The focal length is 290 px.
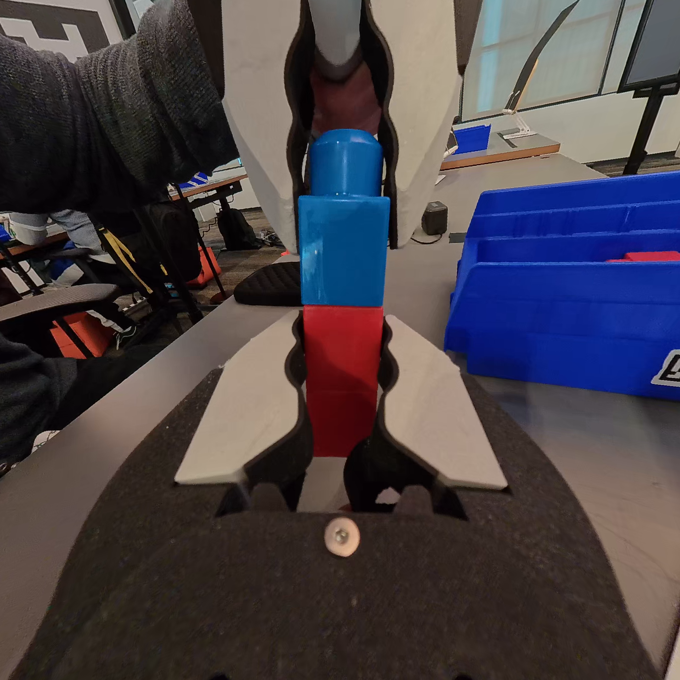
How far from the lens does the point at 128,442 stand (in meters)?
0.244

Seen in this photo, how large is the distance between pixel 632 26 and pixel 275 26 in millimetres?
5412

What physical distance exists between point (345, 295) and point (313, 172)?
4.5cm

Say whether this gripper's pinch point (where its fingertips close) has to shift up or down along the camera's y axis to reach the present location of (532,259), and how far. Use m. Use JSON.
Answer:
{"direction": "up", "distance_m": 0.084}

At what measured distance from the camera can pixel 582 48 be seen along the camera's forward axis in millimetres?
3250

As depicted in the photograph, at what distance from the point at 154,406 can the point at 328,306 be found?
10.04 inches

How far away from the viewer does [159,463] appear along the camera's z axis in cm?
6.4

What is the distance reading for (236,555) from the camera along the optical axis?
4.7 cm

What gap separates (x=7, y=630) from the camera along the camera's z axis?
0.149 metres

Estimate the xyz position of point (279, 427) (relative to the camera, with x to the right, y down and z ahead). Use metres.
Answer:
(-0.015, 0.022, 0.073)

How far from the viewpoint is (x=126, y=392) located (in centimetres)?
30.2

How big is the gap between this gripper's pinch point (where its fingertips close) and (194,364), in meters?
0.248

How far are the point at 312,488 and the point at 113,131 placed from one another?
0.329 metres

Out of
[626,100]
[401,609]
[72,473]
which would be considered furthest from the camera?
[626,100]

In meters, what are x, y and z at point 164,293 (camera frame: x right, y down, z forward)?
(-1.076, -0.285, 1.745)

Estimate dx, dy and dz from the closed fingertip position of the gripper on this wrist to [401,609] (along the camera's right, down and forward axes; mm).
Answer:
(8, 50, -101)

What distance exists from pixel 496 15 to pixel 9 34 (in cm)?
494.8

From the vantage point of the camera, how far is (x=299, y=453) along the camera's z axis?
2.82 inches

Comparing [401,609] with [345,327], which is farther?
[345,327]

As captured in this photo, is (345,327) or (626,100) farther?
(626,100)

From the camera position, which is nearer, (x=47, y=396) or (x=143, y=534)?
(x=143, y=534)

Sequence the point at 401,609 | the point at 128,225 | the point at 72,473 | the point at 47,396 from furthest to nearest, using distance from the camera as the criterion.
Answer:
the point at 128,225
the point at 47,396
the point at 72,473
the point at 401,609

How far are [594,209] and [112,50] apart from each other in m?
0.451

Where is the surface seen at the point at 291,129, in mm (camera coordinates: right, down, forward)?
(-16, -71, 96)

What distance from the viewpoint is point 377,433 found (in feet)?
0.244

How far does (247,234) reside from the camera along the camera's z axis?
337.6 centimetres

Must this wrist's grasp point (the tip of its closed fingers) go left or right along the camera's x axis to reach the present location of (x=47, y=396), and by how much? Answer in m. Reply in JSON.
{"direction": "left", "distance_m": 0.323}
